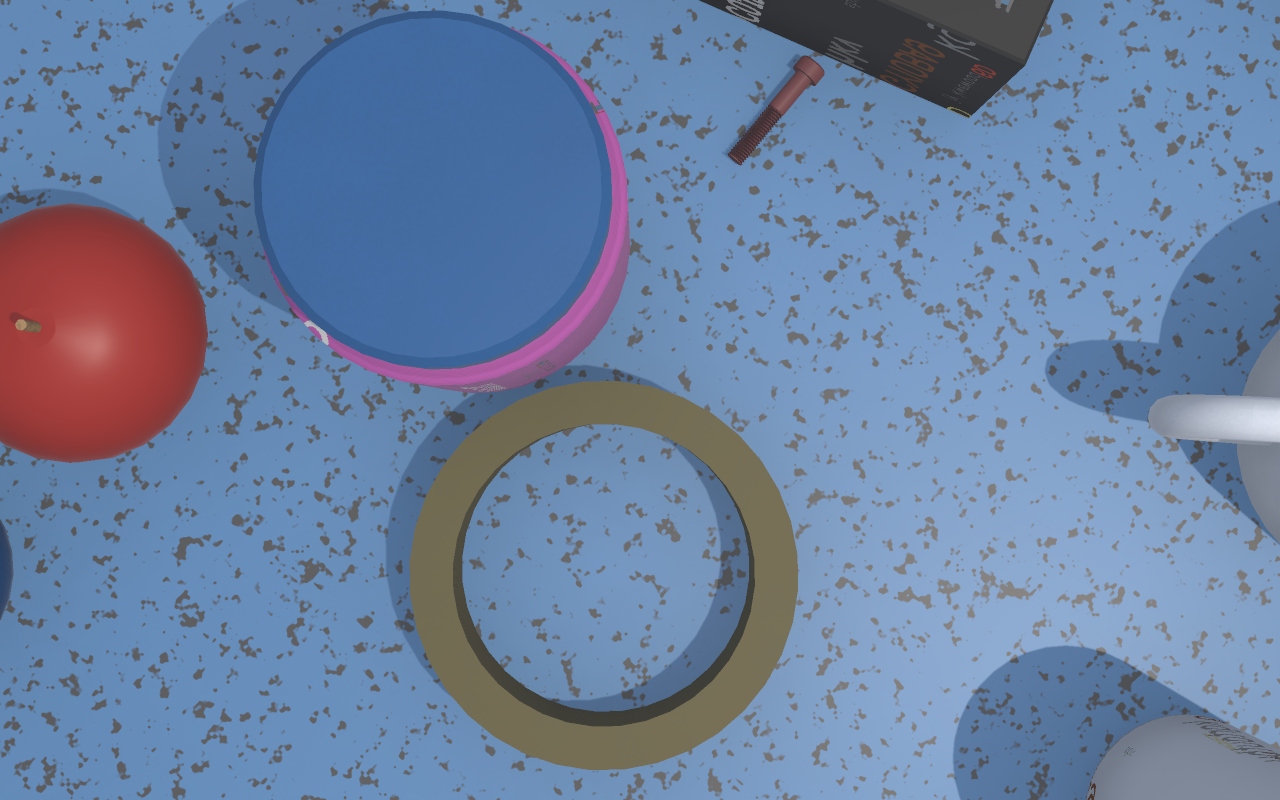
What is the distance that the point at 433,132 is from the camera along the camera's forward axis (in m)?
0.367

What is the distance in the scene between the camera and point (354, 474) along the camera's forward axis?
0.479 meters

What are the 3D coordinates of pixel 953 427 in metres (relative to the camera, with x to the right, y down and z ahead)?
(0.083, 0.007, 0.479)

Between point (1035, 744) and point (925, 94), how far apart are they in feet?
0.569

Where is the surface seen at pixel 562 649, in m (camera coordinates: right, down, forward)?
(-0.020, 0.066, 0.478)

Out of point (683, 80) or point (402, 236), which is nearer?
point (402, 236)

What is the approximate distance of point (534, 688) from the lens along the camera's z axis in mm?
478

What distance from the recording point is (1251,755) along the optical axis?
0.415m

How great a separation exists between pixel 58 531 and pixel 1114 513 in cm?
27.9

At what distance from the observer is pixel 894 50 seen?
44.5cm

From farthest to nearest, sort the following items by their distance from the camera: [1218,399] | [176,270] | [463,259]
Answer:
[176,270] → [1218,399] → [463,259]

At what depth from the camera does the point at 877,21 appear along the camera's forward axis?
426 millimetres

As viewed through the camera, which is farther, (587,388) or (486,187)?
(587,388)

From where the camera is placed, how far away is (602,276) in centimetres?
38.5

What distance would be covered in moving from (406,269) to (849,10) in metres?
0.131

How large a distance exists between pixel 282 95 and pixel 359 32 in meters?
0.020

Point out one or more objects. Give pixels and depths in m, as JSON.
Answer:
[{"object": "jar", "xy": [444, 202], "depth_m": 0.367}]

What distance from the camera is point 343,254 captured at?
1.203 ft
